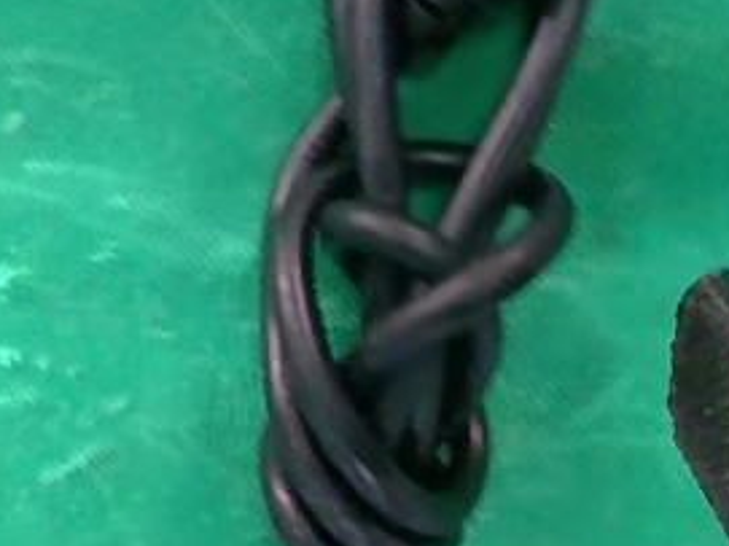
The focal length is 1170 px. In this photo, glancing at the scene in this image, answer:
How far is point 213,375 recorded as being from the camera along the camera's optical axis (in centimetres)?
20.9

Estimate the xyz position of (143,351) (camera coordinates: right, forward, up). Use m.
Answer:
(-0.040, 0.207, -0.014)

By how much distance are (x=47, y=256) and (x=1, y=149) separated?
0.80 inches

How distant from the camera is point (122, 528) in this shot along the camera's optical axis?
0.712ft

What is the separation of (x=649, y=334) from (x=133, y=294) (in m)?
0.090

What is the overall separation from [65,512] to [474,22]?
11.6cm

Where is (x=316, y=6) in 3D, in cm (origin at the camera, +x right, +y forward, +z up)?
(-0.8, 19.1, 4.4)

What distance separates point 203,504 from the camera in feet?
0.709

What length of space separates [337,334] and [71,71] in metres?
0.063

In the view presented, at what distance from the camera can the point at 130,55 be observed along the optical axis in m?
0.191

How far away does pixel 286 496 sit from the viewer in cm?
18.0

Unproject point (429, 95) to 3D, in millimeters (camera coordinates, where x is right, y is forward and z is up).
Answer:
(10, 191, 29)

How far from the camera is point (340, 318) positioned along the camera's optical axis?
0.201 meters

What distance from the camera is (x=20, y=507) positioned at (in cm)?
21.5

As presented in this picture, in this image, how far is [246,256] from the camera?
203 mm

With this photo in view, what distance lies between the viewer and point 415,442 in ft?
0.591
